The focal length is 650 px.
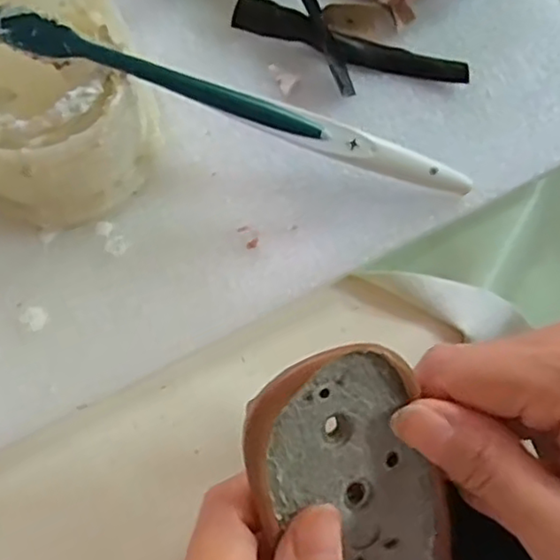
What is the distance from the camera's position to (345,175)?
26.8cm

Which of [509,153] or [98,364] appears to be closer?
[98,364]

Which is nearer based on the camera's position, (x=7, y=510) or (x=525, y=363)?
(x=525, y=363)

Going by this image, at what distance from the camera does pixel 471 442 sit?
179 mm

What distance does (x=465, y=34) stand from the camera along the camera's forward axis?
0.300 m

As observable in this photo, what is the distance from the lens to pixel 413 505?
7.74 inches

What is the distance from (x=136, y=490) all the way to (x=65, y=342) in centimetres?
5.9

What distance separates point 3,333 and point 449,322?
0.548 feet

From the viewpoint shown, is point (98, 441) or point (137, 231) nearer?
point (98, 441)

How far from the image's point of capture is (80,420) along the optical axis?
9.10 inches

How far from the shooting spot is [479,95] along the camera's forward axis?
28.5 centimetres

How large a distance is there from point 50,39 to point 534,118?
0.663 feet

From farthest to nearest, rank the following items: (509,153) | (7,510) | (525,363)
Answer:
(509,153) > (7,510) > (525,363)

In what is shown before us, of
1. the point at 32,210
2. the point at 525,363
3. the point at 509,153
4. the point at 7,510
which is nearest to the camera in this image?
the point at 525,363

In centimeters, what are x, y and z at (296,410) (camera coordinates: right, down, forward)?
(0.5, 3.5, 17.6)

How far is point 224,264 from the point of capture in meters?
0.253

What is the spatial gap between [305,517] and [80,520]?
0.294ft

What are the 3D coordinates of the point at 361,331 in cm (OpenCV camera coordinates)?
(3.2, 2.0, 25.5)

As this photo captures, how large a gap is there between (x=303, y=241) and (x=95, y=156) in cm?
8.6

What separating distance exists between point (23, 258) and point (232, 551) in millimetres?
143

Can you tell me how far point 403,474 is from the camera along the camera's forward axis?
0.630 feet

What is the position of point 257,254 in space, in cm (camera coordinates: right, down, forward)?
(-0.9, -1.0, 25.6)

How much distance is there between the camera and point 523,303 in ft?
1.022
